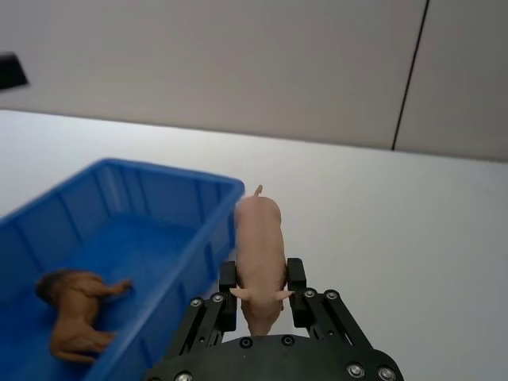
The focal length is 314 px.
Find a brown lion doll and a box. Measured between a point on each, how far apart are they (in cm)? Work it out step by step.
Brown lion doll: pixel (76, 315), depth ≈ 22.8 cm
Box: pixel (159, 194), depth ≈ 35.0 cm
Gap across the image ≈ 9.1 cm
Depth gap = 35.0 - 22.8 = 12.2 cm
Straight-line distance = √(gap across the image² + depth gap²) = √(9.1² + 12.2²) = 15.2 cm
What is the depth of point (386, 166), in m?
0.47
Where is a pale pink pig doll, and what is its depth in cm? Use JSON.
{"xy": [260, 237], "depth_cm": 17.1}
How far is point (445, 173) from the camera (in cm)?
45.3
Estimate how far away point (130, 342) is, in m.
0.17
